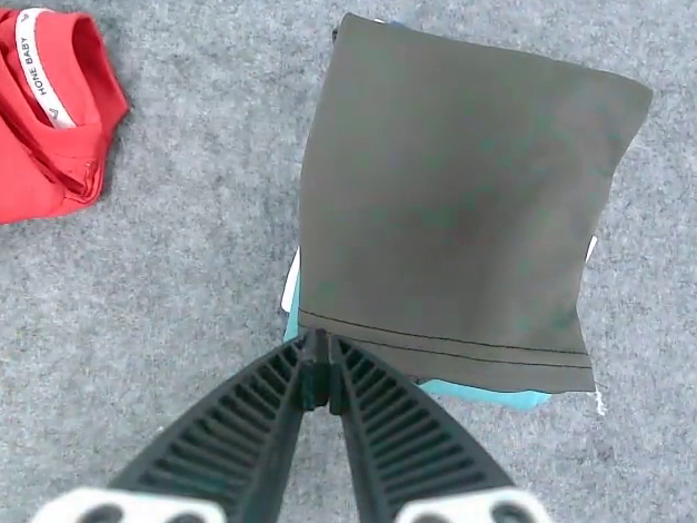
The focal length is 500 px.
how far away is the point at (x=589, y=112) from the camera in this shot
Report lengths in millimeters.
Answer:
239
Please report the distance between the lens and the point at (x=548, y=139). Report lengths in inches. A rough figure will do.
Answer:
9
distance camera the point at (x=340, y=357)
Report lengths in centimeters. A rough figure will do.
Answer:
12
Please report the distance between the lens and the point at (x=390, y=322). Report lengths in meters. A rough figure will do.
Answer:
0.24
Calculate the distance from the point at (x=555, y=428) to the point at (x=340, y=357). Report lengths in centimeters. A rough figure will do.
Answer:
26
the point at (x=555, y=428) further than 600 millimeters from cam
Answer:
no
